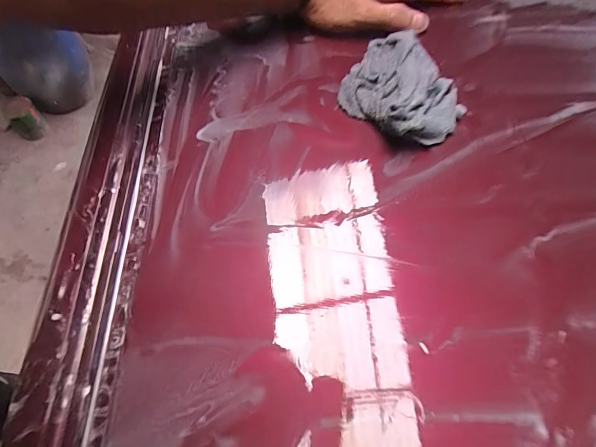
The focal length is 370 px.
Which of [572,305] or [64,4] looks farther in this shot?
[64,4]

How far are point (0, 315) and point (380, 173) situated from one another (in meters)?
2.258

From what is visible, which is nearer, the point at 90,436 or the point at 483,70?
the point at 90,436

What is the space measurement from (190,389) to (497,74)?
376 mm

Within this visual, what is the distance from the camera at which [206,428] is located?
0.240 m

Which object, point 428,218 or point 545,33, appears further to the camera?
point 545,33

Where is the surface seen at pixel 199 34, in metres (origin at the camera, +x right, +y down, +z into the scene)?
(-0.114, -0.218, 0.432)

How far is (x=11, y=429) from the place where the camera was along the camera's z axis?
0.850 ft

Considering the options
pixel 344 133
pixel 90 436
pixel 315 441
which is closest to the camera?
pixel 315 441

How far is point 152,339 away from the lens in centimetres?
26.7

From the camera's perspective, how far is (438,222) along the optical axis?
0.917 feet

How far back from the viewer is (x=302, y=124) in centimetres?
34.4

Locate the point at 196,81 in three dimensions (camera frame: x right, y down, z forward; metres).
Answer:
(-0.106, -0.148, 0.391)

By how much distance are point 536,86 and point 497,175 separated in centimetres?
12.0

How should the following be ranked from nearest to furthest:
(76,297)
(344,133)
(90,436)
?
(90,436) → (76,297) → (344,133)

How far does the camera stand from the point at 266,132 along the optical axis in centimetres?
33.9

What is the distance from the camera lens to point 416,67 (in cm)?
32.4

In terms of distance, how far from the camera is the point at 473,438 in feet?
0.750

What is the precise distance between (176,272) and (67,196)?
2.244m

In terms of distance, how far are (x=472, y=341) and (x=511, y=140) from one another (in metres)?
0.178

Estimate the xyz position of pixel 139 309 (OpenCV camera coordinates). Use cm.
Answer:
(-12.0, 6.5, 28.2)

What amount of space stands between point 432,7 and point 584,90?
0.622ft

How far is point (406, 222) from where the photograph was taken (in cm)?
28.4
